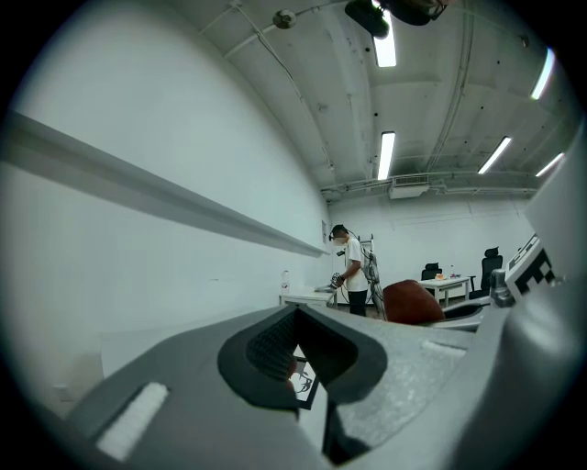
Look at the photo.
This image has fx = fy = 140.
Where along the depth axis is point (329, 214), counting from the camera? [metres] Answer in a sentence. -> I'd estimate 3.90 meters.
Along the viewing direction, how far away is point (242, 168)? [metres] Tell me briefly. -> Close to 1.03 meters.
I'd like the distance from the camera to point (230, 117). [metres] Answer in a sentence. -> It's roughly 0.90 meters from the lens.
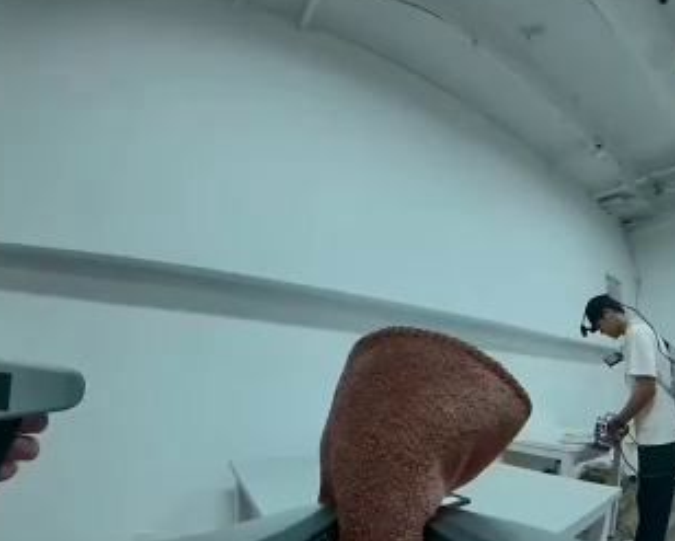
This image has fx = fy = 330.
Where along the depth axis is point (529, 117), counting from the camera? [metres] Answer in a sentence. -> I'd estimate 2.25 meters.
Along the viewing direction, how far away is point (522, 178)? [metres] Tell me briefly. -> Close to 2.31 meters.
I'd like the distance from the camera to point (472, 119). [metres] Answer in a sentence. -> It's roughly 2.24 meters from the lens.
